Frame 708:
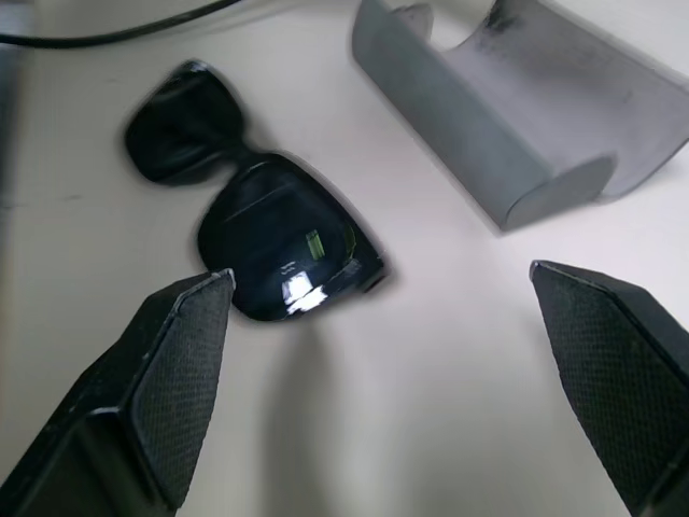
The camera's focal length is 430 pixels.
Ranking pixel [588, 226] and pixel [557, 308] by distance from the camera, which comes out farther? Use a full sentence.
Of the two, pixel [588, 226] and pixel [557, 308], the farther is pixel [588, 226].

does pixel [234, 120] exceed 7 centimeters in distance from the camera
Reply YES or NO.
YES

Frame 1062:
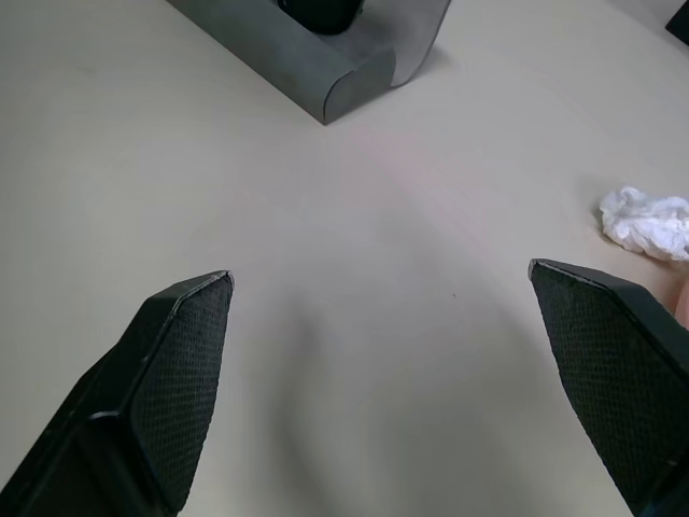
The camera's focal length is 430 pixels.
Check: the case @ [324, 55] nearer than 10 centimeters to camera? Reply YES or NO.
NO

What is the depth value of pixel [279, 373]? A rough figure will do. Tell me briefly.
Pixel [279, 373] is at a depth of 14 centimeters.

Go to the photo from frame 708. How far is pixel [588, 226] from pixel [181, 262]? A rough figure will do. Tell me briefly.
Between pixel [588, 226] and pixel [181, 262], the distance is 16 centimeters.

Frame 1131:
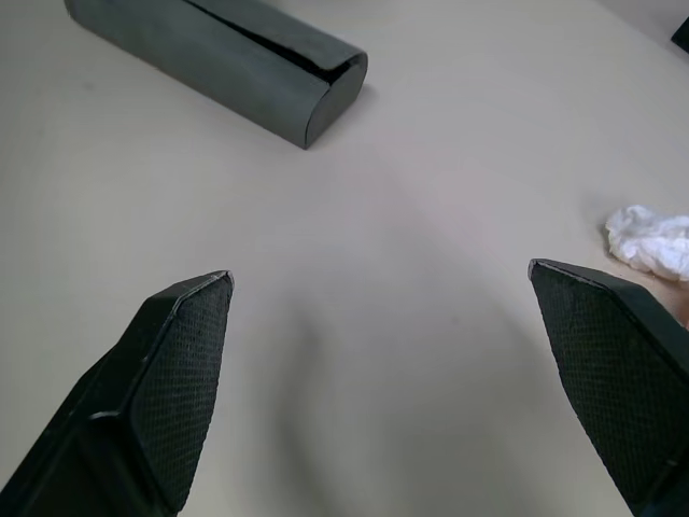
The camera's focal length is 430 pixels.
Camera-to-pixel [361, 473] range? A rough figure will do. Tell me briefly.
Pixel [361, 473] appears at a camera distance of 13 centimeters.

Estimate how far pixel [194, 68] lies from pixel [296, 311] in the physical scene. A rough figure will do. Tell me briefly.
The estimated distance from pixel [194, 68] to pixel [296, 311] is 14 centimeters.

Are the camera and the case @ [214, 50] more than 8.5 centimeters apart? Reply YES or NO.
YES

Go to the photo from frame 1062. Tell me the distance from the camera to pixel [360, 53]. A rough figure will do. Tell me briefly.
The scene depth at pixel [360, 53] is 25 centimeters.

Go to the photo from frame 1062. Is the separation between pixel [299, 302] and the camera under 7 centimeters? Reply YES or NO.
NO

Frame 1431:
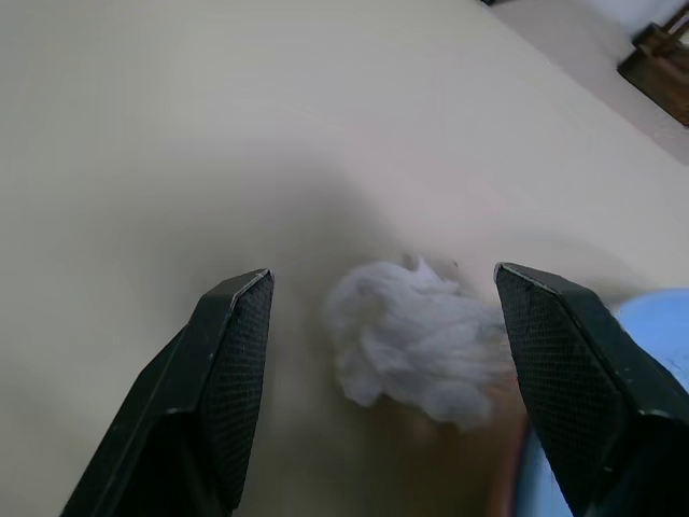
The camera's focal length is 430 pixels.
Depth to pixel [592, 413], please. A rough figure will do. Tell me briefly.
The z-distance from the camera to pixel [592, 413] is 6 centimeters.

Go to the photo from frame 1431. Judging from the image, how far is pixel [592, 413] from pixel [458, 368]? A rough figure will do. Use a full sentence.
A straight line from pixel [592, 413] to pixel [458, 368] would be 5 centimeters long.

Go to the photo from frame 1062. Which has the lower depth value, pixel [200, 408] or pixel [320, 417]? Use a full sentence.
From the camera's viewpoint, the closer of pixel [200, 408] and pixel [320, 417] is pixel [200, 408].

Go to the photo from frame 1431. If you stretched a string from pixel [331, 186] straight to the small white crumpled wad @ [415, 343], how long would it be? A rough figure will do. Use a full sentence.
Measured in 3D, the distance from pixel [331, 186] to the small white crumpled wad @ [415, 343] is 6 centimeters.

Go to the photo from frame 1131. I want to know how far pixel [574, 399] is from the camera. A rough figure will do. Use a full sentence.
Seen from the camera, pixel [574, 399] lies at a depth of 8 centimeters.

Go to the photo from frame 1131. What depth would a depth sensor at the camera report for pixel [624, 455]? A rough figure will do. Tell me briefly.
Measured from the camera, pixel [624, 455] is 7 centimeters away.

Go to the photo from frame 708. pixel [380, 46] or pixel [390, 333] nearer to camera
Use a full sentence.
Of pixel [380, 46] and pixel [390, 333], the one in front from the camera's view is pixel [390, 333].

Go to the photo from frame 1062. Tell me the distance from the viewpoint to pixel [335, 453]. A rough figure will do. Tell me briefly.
The camera sees pixel [335, 453] at a depth of 13 centimeters.

